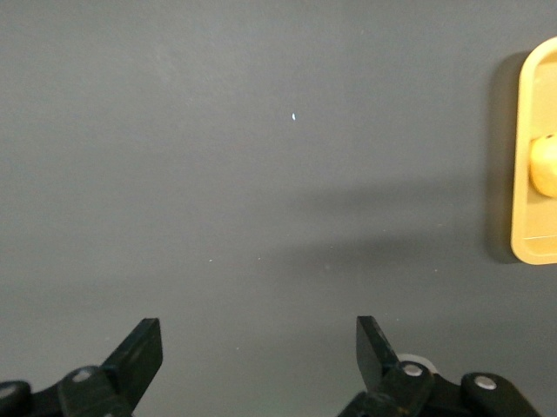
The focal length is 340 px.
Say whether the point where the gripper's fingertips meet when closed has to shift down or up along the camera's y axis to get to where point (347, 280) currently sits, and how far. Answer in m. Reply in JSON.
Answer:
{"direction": "down", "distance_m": 0.031}

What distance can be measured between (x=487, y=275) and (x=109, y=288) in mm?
526

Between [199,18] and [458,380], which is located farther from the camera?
[458,380]

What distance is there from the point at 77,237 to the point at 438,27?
1.707 ft

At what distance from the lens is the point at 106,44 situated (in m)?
0.390

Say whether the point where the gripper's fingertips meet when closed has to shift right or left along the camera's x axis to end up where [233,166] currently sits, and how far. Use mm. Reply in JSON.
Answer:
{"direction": "left", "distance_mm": 49}

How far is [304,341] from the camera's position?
49.0 centimetres

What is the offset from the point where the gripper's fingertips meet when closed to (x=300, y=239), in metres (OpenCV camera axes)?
(0.036, -0.026, 0.283)

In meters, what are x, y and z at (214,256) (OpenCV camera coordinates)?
(-0.090, 0.060, 0.458)

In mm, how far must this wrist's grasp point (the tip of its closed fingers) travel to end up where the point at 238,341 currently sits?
356

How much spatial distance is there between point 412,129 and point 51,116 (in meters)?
0.444

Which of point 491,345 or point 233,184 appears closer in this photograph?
point 233,184

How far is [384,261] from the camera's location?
0.454 metres

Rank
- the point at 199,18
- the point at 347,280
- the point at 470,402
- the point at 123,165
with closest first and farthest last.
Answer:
1. the point at 470,402
2. the point at 199,18
3. the point at 123,165
4. the point at 347,280

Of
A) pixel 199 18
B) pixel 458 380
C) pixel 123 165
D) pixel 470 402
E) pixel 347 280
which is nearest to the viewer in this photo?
pixel 470 402

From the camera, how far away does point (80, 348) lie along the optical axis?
1.650 ft

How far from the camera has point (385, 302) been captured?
0.469m

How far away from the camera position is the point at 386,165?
1.376 ft

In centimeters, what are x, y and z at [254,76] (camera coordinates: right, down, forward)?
(-3.1, -15.9, 39.5)

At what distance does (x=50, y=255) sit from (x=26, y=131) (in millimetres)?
168

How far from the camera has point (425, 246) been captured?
44.6 cm

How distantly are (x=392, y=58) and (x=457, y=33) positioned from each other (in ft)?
0.250

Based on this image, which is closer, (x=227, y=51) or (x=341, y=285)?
(x=227, y=51)

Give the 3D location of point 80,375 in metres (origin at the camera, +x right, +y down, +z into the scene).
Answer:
(-0.062, 0.051, 0.104)

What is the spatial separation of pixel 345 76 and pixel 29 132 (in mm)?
397

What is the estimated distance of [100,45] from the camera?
390 millimetres

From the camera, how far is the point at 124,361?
0.116 meters
